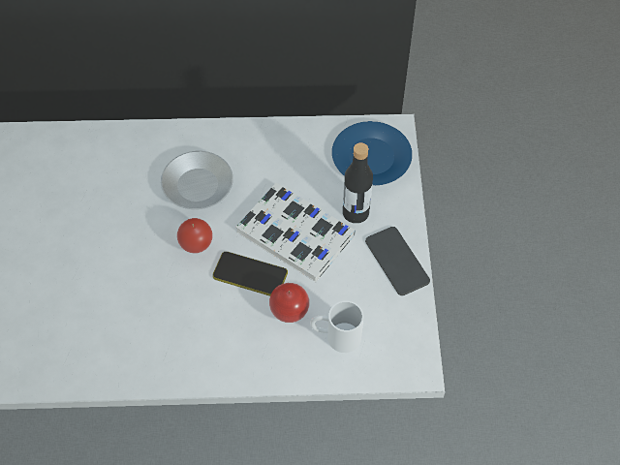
Tell me how wide the mug near [342, 321] is.
Around 0.3 feet.
Please tell me the depth of the book near [295, 232] as seen from the camera.
Around 7.3 feet.
depth of the phone near [397, 261]
Around 7.2 feet.
